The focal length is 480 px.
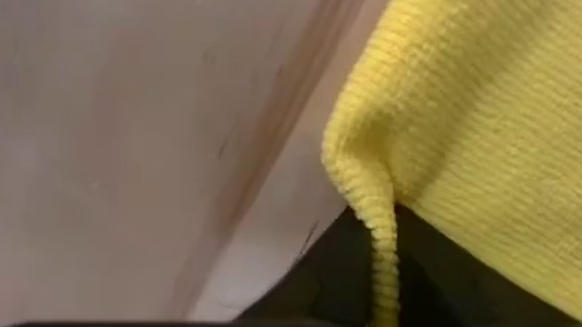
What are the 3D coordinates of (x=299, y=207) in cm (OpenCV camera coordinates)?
(0.2, 0.9, 9.9)

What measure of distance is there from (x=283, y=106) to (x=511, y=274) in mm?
60

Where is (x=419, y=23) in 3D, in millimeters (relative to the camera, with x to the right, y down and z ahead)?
(23, -25, 84)

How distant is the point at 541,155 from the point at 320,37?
1.97 inches

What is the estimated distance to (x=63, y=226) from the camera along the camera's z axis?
10.0cm

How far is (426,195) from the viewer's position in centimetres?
9.7

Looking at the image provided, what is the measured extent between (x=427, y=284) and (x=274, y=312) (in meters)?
0.024

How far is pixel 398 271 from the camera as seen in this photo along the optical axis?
0.086m

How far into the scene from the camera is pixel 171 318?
107mm

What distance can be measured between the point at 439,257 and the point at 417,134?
27 millimetres

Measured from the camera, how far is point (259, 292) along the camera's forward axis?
105 millimetres

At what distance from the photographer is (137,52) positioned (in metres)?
0.090

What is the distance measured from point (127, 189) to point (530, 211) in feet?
0.267

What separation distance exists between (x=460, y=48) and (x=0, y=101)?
0.085 metres

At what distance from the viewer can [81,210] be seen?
99 mm

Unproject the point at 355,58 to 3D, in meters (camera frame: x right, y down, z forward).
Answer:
(0.012, -0.020, 0.090)

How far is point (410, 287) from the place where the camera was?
8.0 centimetres

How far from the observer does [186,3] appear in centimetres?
8.7
